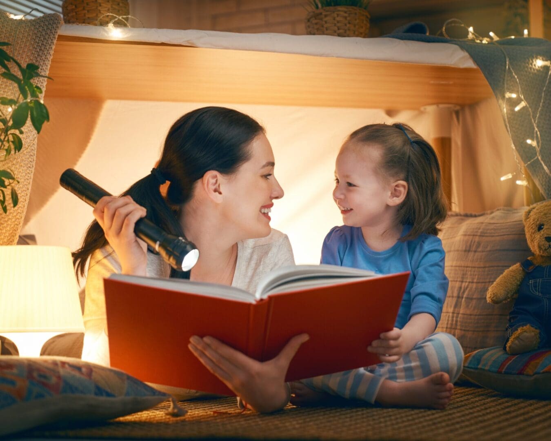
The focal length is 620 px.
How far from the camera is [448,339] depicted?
114 centimetres

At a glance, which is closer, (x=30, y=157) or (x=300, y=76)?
(x=30, y=157)

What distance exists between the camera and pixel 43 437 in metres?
0.77

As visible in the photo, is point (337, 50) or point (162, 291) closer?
point (162, 291)

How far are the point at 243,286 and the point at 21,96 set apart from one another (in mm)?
652

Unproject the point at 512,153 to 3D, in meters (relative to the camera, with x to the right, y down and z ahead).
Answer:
(0.72, -0.20, 1.88)

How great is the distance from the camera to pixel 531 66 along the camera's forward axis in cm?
158

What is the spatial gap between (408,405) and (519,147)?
2.72 feet

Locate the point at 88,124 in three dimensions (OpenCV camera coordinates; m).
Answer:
(-0.58, -0.30, 1.92)

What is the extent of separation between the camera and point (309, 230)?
207 cm

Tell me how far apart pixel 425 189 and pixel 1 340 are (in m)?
1.03

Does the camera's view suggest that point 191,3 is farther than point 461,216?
Yes

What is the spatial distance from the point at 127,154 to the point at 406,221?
950 mm

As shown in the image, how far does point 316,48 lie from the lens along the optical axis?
5.02ft

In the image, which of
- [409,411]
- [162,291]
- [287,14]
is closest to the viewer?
[162,291]

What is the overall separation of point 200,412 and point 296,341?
290 millimetres

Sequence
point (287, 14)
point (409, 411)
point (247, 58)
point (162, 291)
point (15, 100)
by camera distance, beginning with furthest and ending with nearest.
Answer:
point (287, 14) → point (247, 58) → point (15, 100) → point (409, 411) → point (162, 291)

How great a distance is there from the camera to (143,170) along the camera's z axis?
1.98 meters

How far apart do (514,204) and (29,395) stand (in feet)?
5.17

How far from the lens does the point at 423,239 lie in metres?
1.38

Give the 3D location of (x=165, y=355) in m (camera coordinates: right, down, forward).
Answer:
(-0.16, 0.20, 0.90)

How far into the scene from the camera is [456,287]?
5.18 ft

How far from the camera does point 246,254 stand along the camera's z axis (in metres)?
1.40
